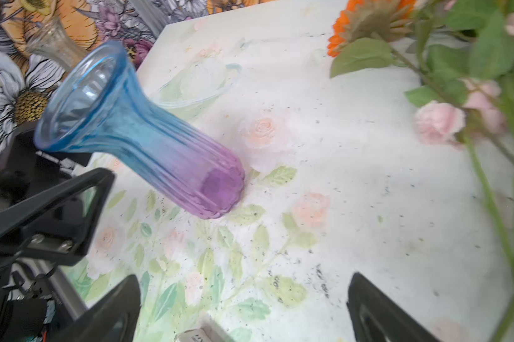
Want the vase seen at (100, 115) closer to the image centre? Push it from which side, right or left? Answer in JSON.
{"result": "left"}

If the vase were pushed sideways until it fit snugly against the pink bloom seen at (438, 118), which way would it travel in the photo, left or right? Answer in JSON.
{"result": "right"}

